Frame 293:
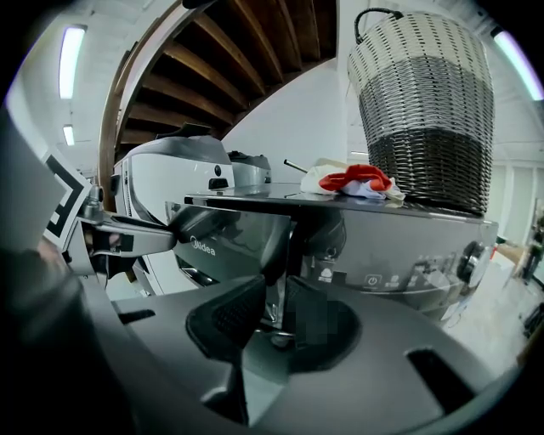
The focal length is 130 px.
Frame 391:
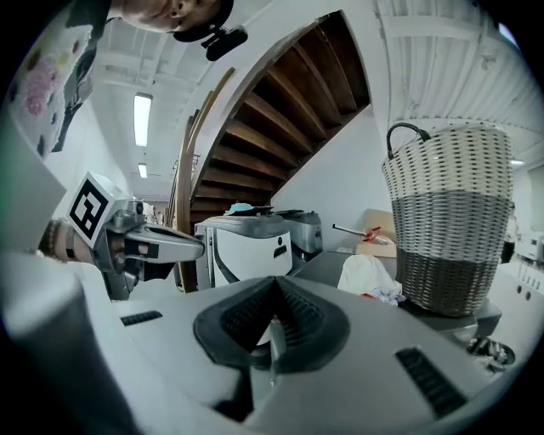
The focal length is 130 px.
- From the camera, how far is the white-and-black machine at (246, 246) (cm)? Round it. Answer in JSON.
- {"estimate_cm": 64}
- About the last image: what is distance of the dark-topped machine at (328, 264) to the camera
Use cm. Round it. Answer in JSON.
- {"estimate_cm": 56}
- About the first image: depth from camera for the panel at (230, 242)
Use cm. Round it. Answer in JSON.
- {"estimate_cm": 12}
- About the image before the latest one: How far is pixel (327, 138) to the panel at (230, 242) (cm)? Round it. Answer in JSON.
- {"estimate_cm": 168}
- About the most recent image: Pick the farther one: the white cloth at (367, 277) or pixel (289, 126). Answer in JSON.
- {"estimate": "pixel (289, 126)"}
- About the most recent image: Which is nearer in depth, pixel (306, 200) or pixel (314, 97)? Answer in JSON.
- {"estimate": "pixel (314, 97)"}
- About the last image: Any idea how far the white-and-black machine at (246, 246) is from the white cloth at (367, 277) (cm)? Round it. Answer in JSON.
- {"estimate_cm": 55}
